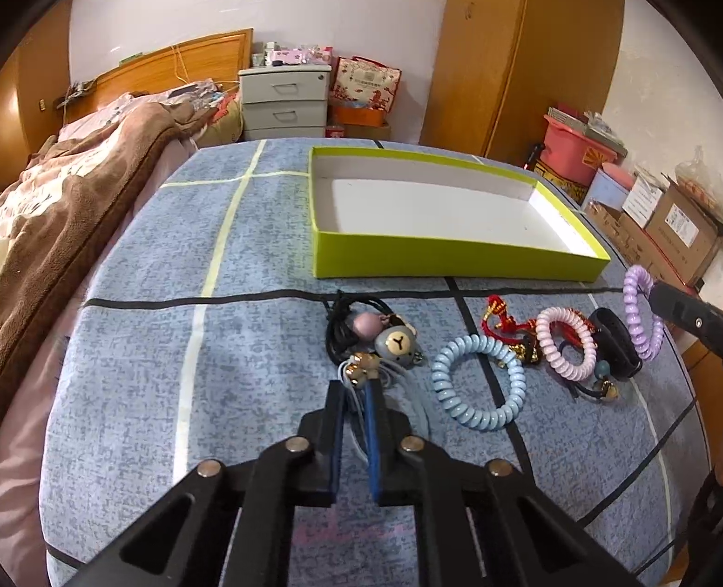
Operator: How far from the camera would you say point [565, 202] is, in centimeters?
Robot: 35.6 cm.
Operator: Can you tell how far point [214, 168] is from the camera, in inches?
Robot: 10.8 in.
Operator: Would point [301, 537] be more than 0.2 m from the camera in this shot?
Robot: No.
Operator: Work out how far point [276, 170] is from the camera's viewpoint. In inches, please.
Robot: 10.7 in.
